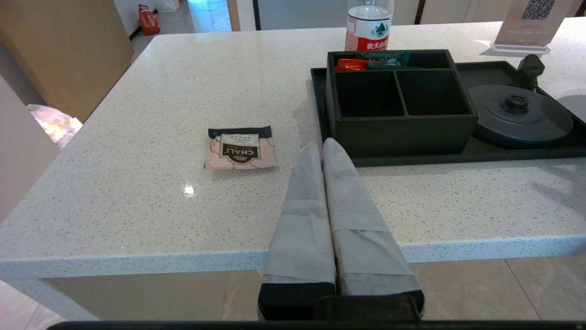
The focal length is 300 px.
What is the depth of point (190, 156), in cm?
39.7
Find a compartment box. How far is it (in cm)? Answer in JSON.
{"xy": [401, 112], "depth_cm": 34.9}
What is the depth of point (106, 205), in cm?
34.3
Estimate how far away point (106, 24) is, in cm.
236.3
